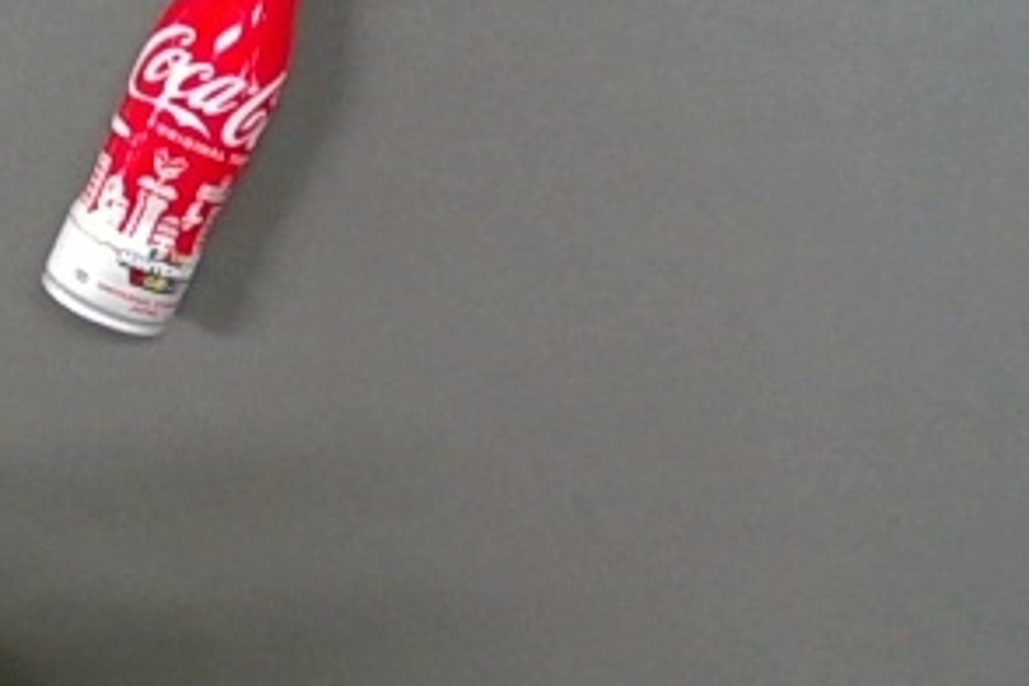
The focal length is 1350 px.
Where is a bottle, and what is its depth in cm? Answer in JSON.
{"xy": [218, 54], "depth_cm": 48.7}
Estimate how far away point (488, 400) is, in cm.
56.1
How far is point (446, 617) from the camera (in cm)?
58.5
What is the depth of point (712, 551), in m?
0.571
